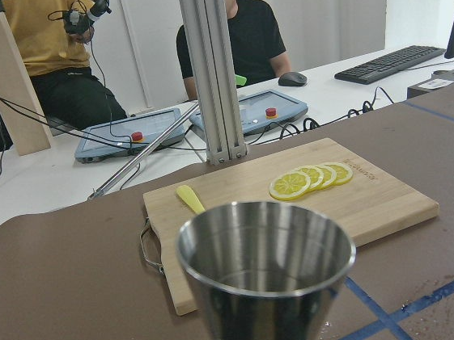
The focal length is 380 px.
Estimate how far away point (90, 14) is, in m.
1.112
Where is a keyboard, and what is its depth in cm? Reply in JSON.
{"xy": [380, 67], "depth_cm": 130.2}
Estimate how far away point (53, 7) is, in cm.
140.4
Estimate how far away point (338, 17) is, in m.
2.499
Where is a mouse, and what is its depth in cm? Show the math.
Pixel: (292, 78)
Opposite edges: (278, 78), (307, 78)
Size in the image = 307 − 278 = 29 px
Real size ≈ 9.9 cm
Distance = focal length × real size ÷ size in the image = 380 × 9.9 ÷ 29 = 129.7 cm
